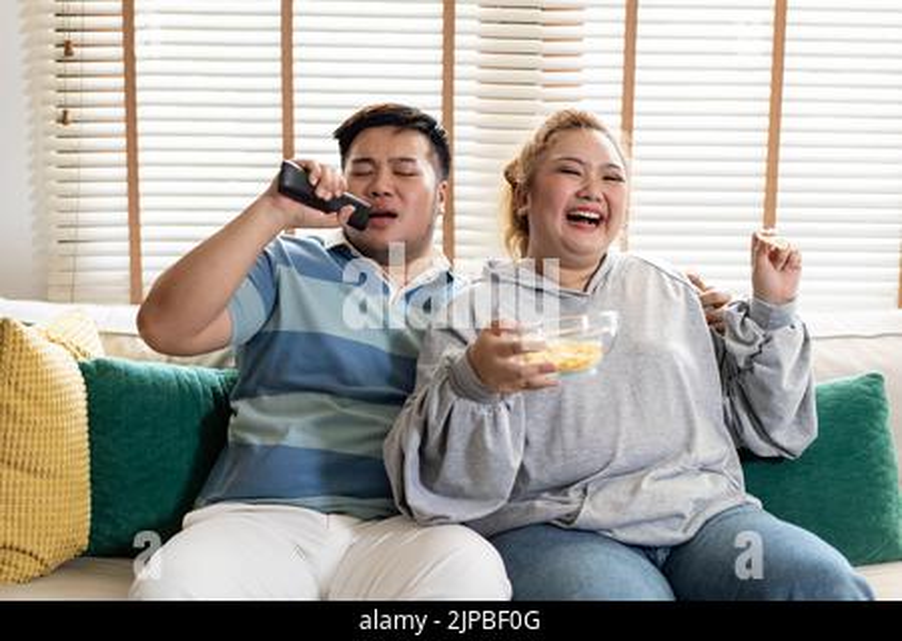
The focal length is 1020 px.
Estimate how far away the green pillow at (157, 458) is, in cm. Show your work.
Endpoints: (131, 360), (131, 556)
Actual span ≈ 32.6 cm
Span in pixels = 556 − 360 = 196 px
Distance from the camera = focal length × actual span ÷ span in pixels = 1020 × 32.6 ÷ 196 = 169.7 cm
